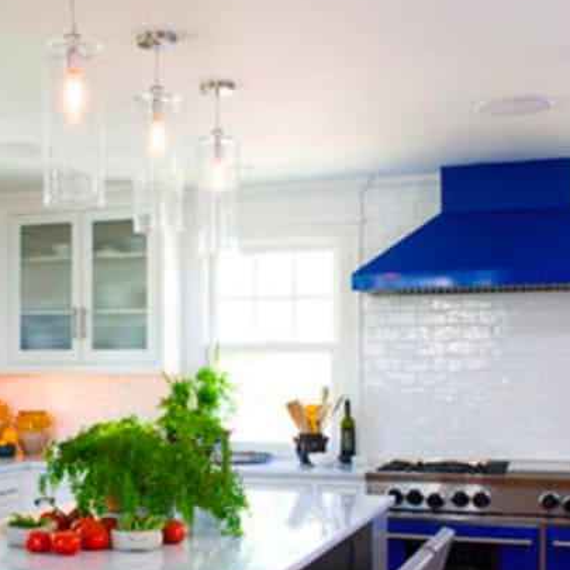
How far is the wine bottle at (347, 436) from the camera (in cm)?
568.4
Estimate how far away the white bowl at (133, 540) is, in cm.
279.5
